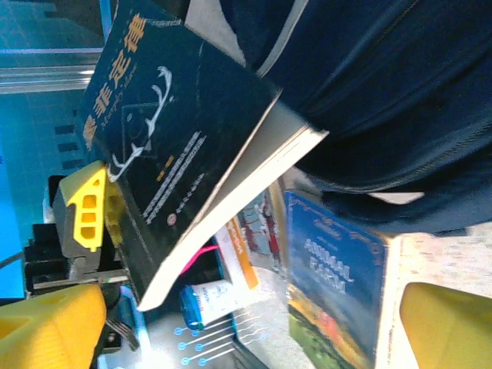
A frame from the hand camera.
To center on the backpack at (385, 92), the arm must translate right.
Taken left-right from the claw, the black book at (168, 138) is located forty-seven millimetres to the left.
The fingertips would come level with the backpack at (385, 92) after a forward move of ninety-eight millimetres.
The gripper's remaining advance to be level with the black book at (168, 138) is one hundred one millimetres.
